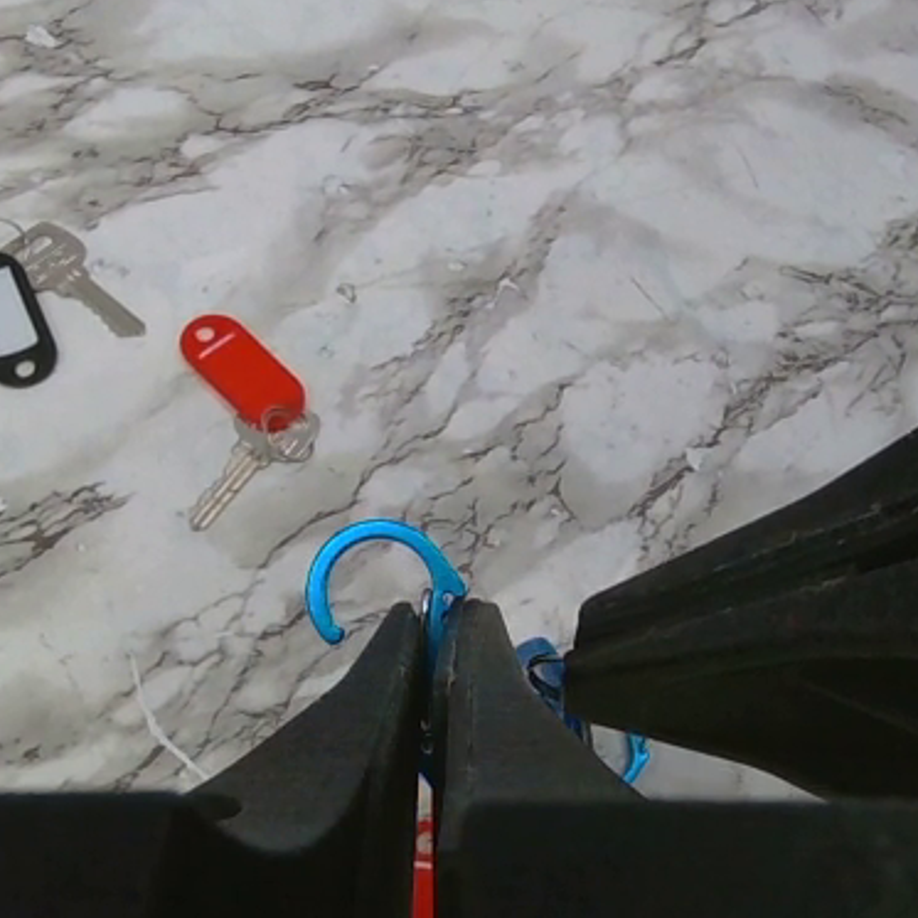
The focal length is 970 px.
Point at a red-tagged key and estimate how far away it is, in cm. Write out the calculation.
Position in the image: (222, 350)
Opposite edges: (220, 394), (264, 350)
Span in pixels = sqrt((264 - 220)^2 + (394 - 350)^2) = 62 px
Physical span: about 2.0 cm
Depth = focal length * physical span / span in pixels = 970 * 2.0 / 62 = 31.3 cm
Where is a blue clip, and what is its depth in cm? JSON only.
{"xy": [446, 591], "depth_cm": 14.6}
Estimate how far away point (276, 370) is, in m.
0.32
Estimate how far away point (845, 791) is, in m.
0.13
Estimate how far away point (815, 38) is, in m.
0.43
